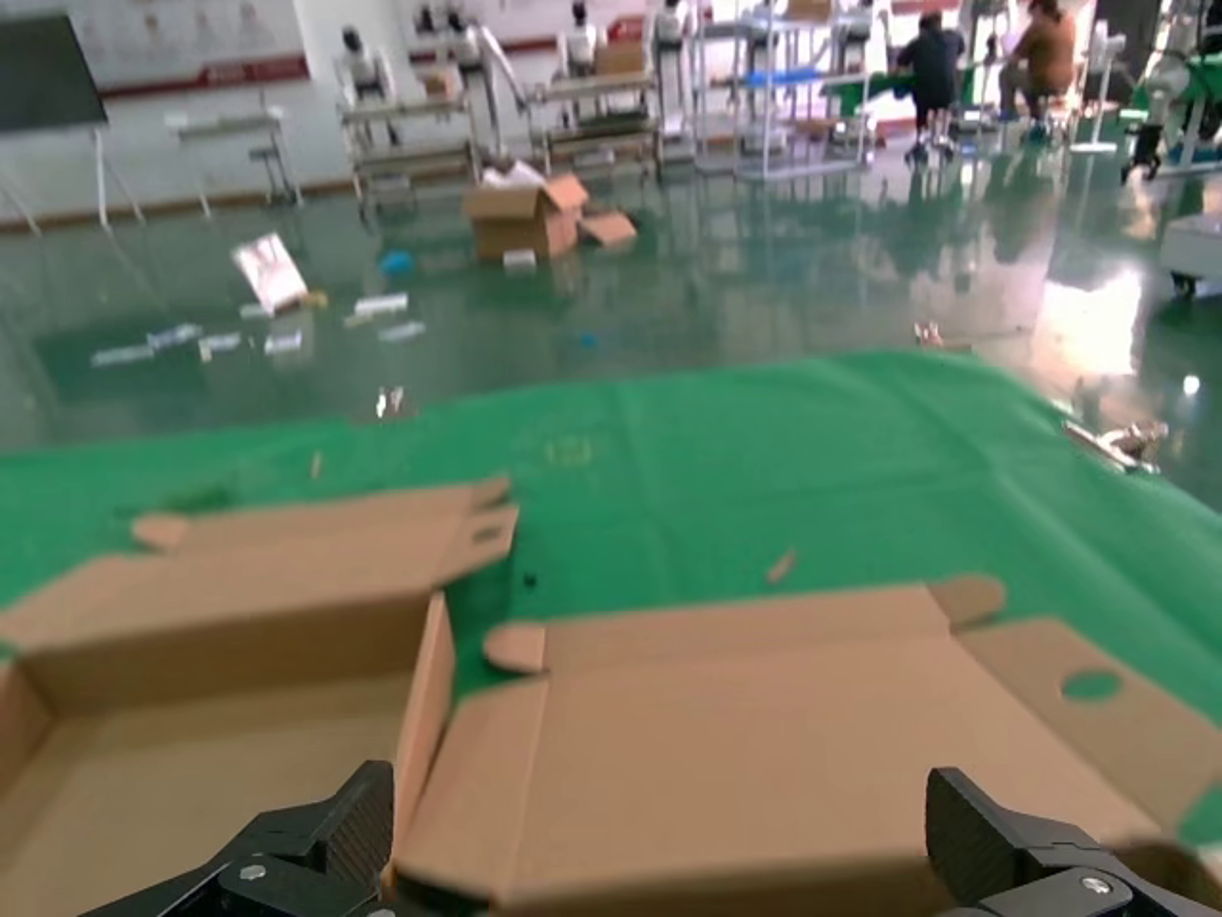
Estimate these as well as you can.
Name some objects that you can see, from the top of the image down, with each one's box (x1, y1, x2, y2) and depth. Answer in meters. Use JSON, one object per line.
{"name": "white humanoid robot", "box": [643, 0, 691, 132], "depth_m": 5.852}
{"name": "white humanoid robot", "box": [558, 0, 607, 78], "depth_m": 5.982}
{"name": "white humanoid robot", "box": [437, 8, 525, 155], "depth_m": 6.133}
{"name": "black monitor", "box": [0, 13, 107, 134], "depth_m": 5.891}
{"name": "white humanoid robot", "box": [336, 27, 399, 145], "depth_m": 6.155}
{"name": "brown cardboard box", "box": [594, 40, 645, 76], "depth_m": 5.968}
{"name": "blue plastic object", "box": [745, 67, 823, 88], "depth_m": 5.819}
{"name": "brown cardboard box", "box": [420, 69, 460, 101], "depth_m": 6.193}
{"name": "stool", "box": [1023, 94, 1071, 145], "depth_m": 5.757}
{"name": "brown cardboard box", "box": [464, 176, 588, 262], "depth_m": 4.197}
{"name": "blue plastic object", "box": [380, 250, 414, 275], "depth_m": 4.783}
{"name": "brown cardboard box", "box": [0, 480, 517, 917], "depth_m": 0.440}
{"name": "brown cardboard box", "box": [393, 577, 1222, 917], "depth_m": 0.325}

